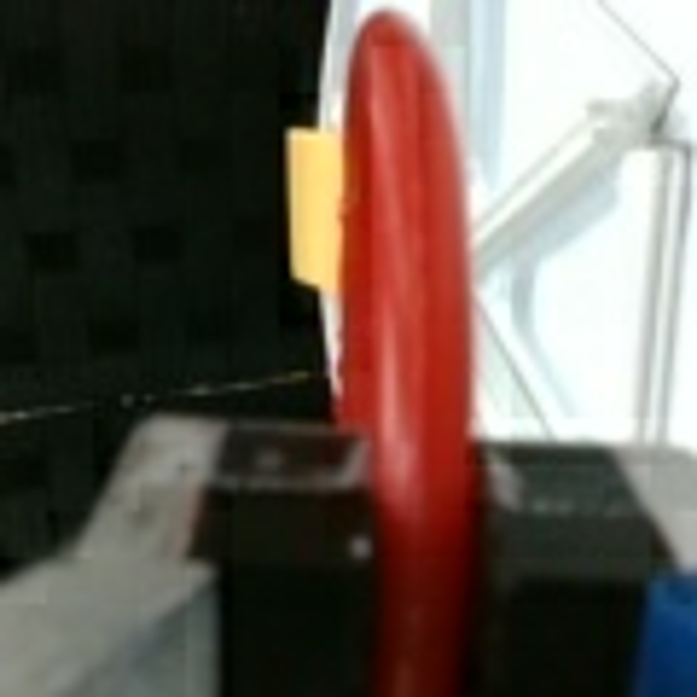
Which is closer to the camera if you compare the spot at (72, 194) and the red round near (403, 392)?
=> red round near (403, 392)
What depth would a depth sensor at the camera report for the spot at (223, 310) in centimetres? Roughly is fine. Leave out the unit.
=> 69
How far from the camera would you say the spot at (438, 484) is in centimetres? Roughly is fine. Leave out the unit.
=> 6
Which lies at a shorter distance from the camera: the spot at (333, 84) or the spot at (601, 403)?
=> spot at (601, 403)
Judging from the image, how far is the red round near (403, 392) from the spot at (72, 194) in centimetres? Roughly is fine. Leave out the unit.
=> 61
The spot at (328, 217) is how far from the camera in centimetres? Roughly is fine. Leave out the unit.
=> 35
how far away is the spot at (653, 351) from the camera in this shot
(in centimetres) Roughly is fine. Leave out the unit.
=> 18
